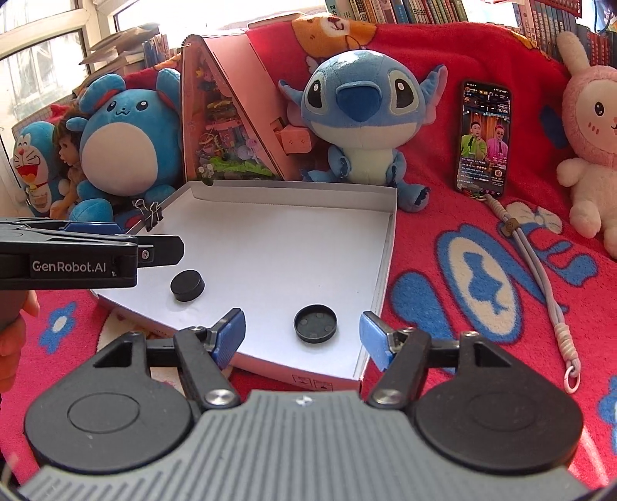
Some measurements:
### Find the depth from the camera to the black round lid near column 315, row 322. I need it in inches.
That's 9 in.

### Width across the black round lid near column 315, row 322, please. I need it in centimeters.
roughly 3 cm

